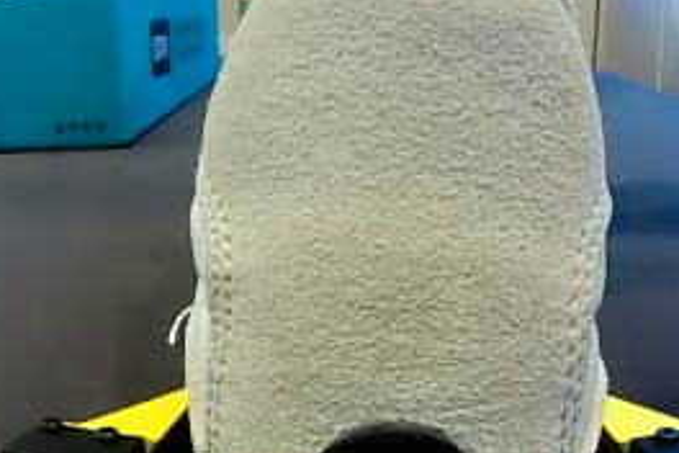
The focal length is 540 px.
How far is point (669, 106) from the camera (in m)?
0.631
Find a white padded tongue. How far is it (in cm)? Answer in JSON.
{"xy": [399, 214], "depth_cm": 7.2}
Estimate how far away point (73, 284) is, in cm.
21.1
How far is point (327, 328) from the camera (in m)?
0.072
